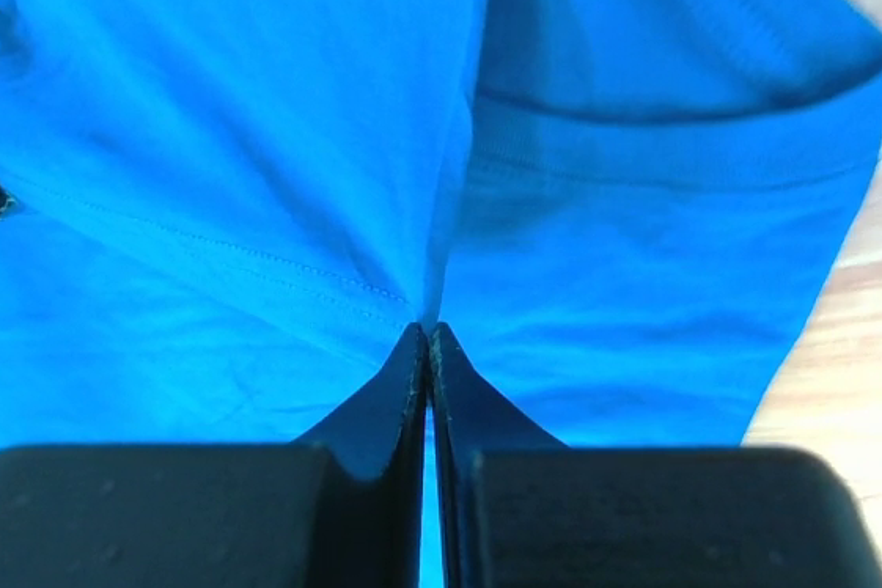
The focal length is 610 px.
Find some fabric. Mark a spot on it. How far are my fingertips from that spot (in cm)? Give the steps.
Where the fingertips would meet: pixel (430, 346), depth ≈ 14.9 cm
Fabric: pixel (290, 124), depth ≈ 18.4 cm
Ahead = object depth − fingertip depth = 18.4 − 14.9 = 3.5 cm
Right of the fingertips ≈ -4.3 cm
Down from the fingertips ≈ -6.2 cm
Total distance = √(ahead² + right² + down²) = √(3.5² + (-4.3)² + (-6.2)²) = 8.3 cm
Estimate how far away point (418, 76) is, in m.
0.163
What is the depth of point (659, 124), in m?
0.147
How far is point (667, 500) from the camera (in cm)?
3.3
